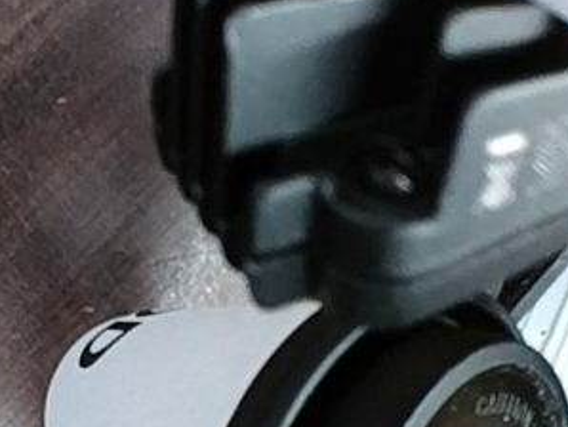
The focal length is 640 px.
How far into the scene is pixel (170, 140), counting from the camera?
~59 mm
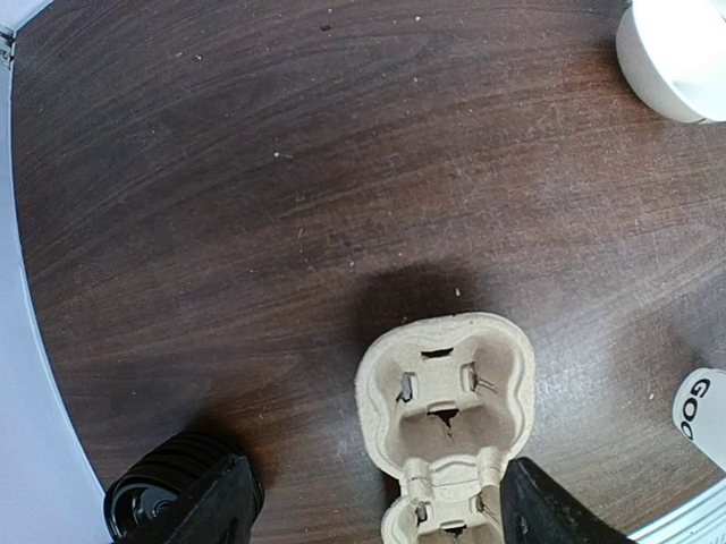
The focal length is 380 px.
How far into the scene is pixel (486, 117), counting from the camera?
~237 mm
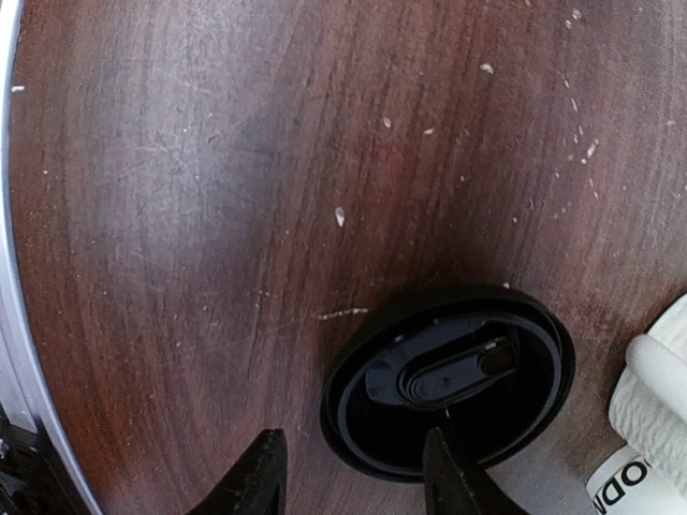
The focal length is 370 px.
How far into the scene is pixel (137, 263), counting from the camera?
~104 mm
